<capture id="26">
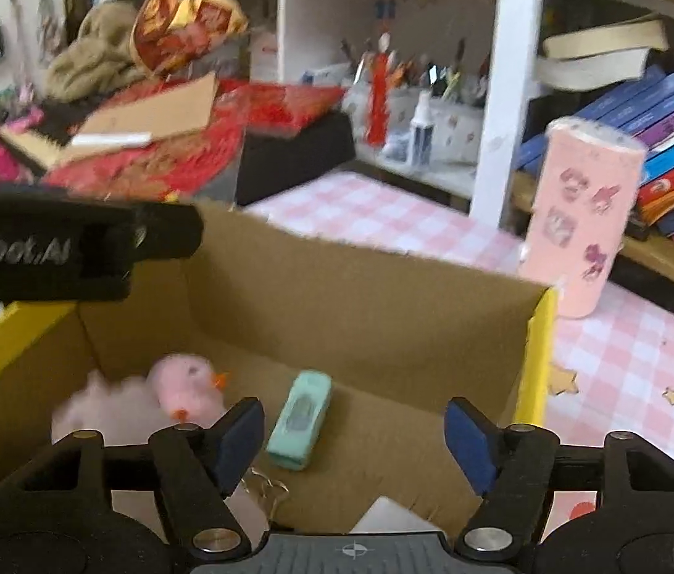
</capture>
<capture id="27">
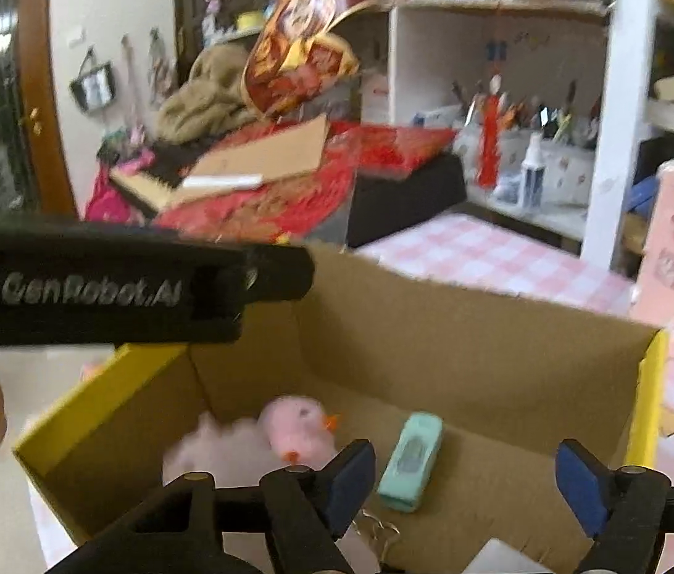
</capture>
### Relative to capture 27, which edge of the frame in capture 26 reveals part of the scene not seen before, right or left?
right

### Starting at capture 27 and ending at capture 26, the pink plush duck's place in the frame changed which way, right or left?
left

